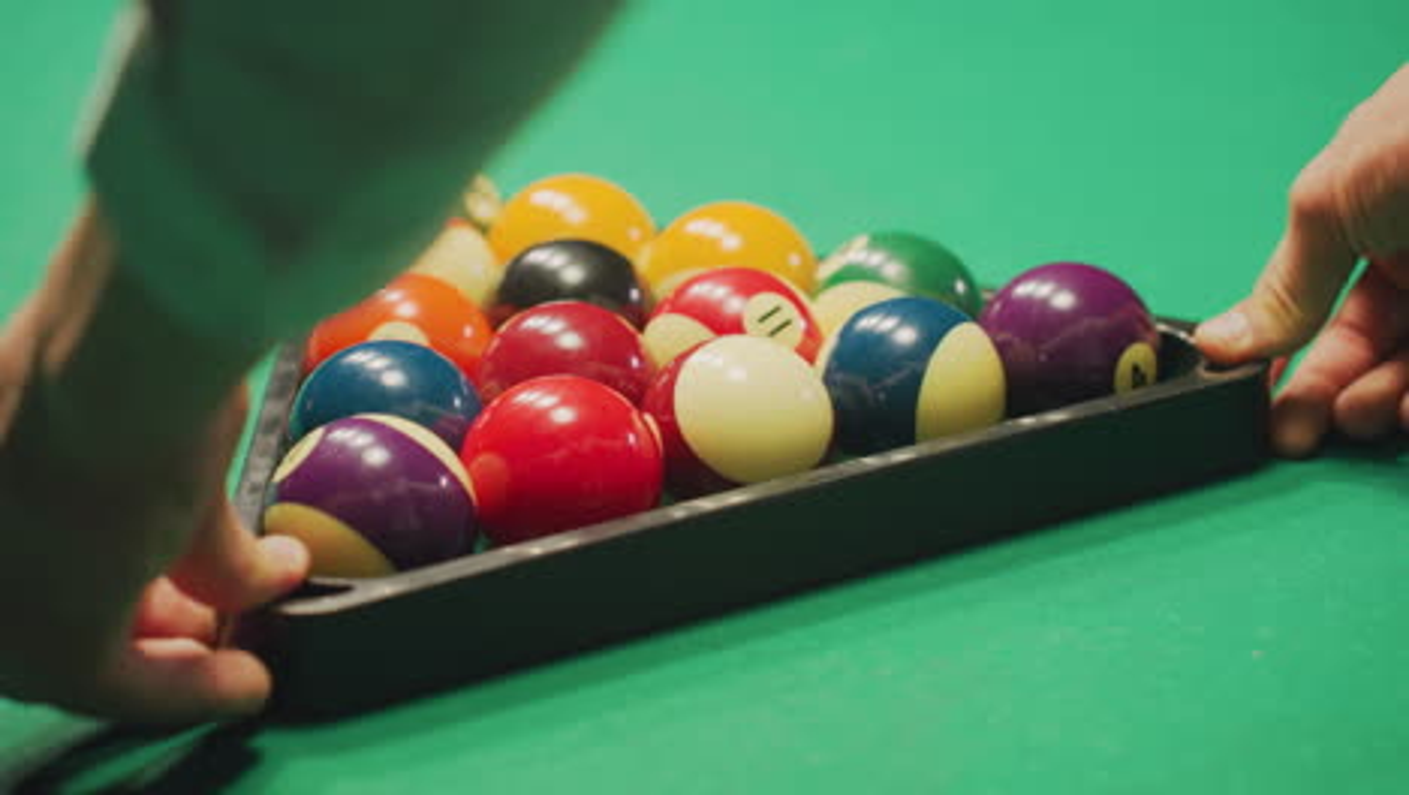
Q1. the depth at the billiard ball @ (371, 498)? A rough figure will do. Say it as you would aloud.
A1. Six hundred four millimetres.

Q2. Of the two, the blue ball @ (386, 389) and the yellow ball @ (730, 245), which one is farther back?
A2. The yellow ball.

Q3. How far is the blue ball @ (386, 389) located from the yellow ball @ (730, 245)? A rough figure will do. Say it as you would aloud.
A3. One hundred eighty-two millimetres.

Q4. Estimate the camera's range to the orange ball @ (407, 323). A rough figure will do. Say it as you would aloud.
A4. Seven hundred forty millimetres.

